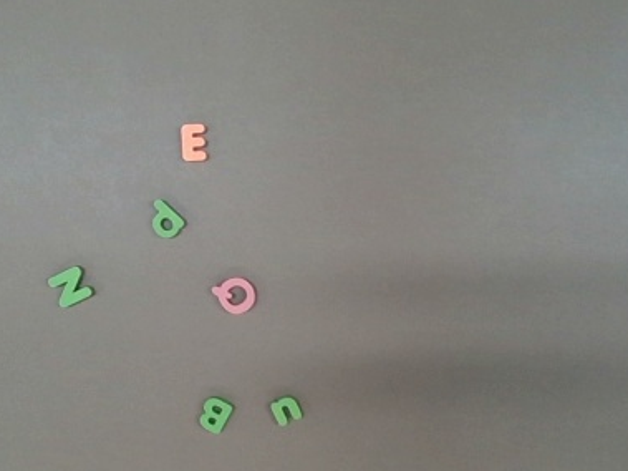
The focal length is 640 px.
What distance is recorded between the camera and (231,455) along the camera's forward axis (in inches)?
23.21

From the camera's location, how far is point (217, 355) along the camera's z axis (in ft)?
1.92

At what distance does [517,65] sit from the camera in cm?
59.1

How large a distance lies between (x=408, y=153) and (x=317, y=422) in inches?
10.28

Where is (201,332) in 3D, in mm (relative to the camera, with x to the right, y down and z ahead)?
(-104, 89, 583)

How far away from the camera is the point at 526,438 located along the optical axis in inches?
23.94

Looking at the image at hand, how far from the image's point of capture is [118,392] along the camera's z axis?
0.58m

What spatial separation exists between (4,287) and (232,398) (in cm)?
23.2

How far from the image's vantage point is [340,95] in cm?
58.2

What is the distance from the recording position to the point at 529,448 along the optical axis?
1.998ft

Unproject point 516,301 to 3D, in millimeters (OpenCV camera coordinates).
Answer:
(187, 62, 601)

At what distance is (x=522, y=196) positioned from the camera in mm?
597

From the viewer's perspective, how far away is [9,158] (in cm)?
56.4

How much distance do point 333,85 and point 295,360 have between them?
0.25m

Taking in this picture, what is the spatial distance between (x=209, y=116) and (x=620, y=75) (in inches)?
14.50

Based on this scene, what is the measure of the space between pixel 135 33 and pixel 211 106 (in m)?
0.09

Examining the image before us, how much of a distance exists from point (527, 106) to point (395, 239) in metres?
0.17

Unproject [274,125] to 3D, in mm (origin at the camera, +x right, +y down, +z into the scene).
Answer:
(-36, -96, 579)
